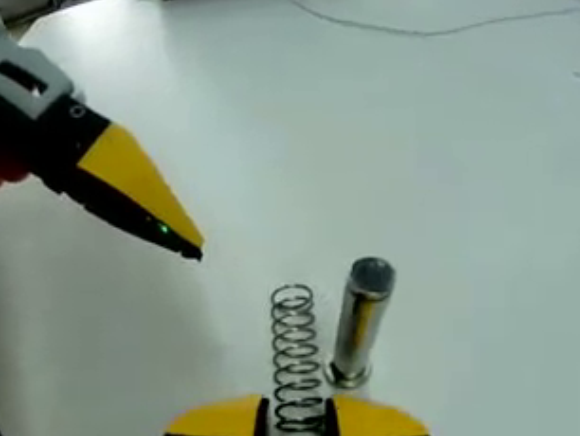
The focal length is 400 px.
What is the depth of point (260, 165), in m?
0.21
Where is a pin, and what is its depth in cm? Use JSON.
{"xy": [359, 317], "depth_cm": 9.7}
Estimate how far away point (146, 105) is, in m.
0.26
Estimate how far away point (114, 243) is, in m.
0.17
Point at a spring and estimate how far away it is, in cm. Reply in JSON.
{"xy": [292, 345], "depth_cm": 13.9}
